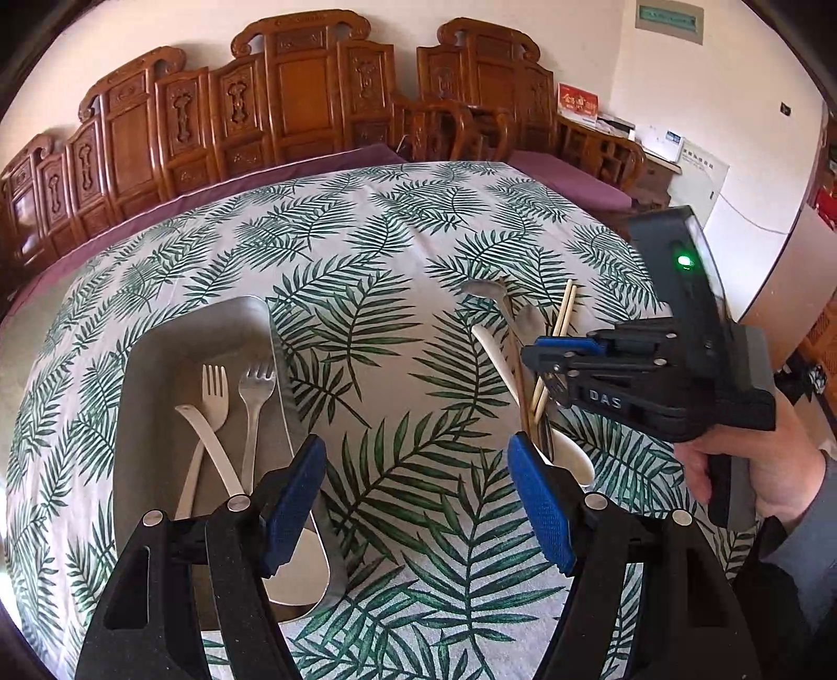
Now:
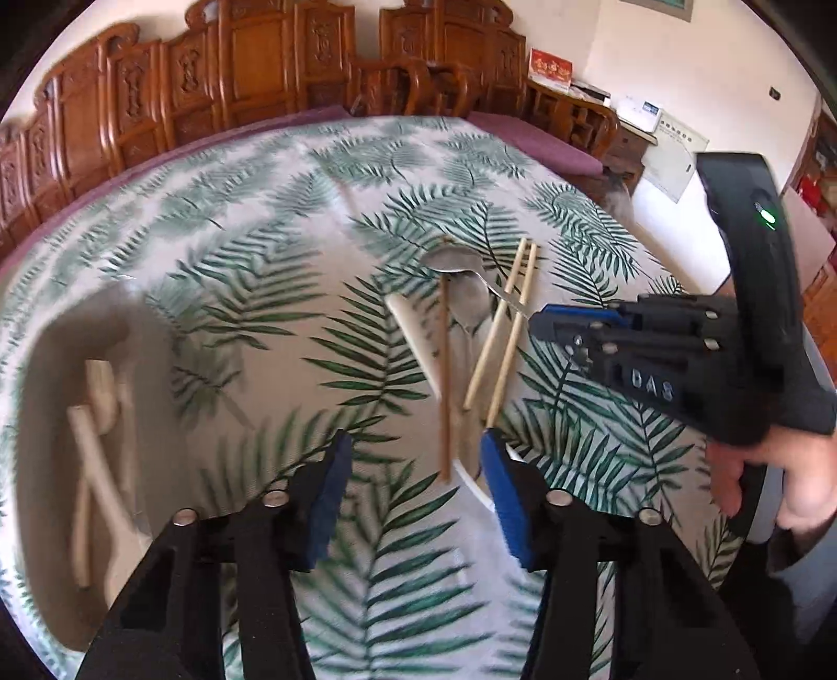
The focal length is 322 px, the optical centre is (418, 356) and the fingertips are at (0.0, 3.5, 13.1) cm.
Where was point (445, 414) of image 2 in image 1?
[524, 416]
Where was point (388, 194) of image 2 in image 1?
[457, 239]
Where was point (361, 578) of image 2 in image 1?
[465, 542]
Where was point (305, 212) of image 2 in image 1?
[388, 251]
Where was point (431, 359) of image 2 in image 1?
[510, 375]
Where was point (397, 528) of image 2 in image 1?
[491, 502]
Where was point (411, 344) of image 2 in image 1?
[494, 365]
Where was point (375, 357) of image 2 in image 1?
[467, 374]
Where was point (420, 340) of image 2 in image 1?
[501, 361]
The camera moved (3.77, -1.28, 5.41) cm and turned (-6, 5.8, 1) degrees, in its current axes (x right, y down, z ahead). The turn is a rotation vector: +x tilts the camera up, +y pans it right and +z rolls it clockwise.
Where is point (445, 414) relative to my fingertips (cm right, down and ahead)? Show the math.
In image 1: (524, 416)
Lens distortion: too large to triangulate
Depth ≈ 17.4 cm
Right of the camera = (x - centre x) · depth / focal length = (445 - 418) · 17.4 / 322 = 1.5 cm
Down from the camera = (y - centre y) · depth / focal length = (414 - 356) · 17.4 / 322 = 3.1 cm
Offset = (right, down, depth) - fingertips = (1.5, 3.1, 17.4) - (0.0, 3.5, 13.1) = (1.5, -0.4, 4.3) cm
If I closed now, would that point be between the fingertips? no
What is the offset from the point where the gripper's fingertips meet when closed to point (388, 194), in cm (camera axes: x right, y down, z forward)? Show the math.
In image 1: (457, 239)
Lens distortion: too large to triangulate
Depth ≈ 30.5 cm
Right of the camera ≈ -3.0 cm
Down from the camera ≈ -16.8 cm
Offset = (right, down, depth) - fingertips = (-3.0, -16.8, 30.5) - (0.0, 3.5, 13.1) = (-3.0, -20.3, 17.4) cm
If I closed now, would that point be between the fingertips? no
